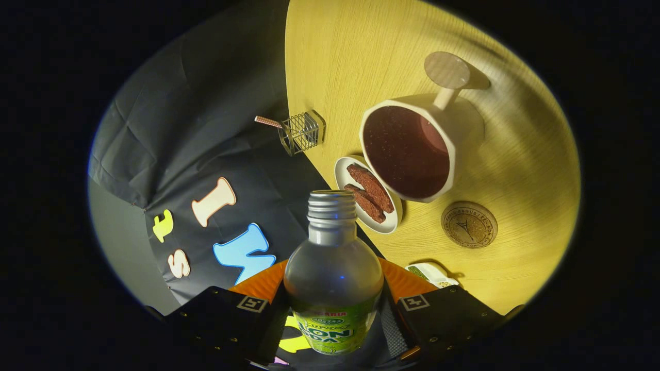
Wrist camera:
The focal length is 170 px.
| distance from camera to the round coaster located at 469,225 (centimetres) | 16.1 |
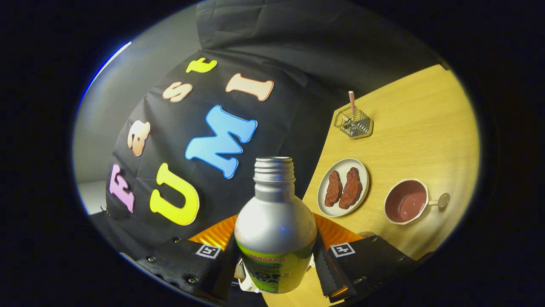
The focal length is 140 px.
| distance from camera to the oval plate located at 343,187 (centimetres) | 35.9 |
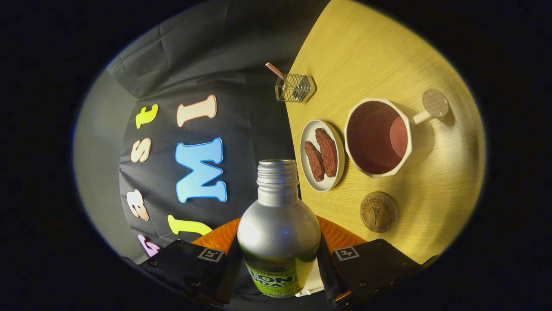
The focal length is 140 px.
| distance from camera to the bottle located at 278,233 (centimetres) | 8.0 |
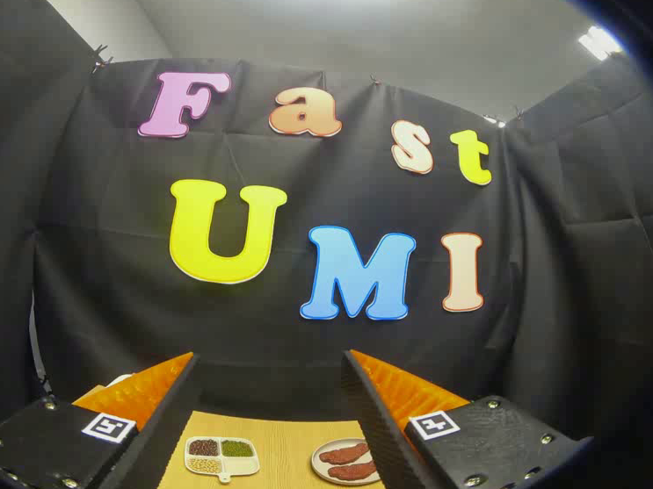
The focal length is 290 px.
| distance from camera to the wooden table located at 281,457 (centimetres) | 42.2 |
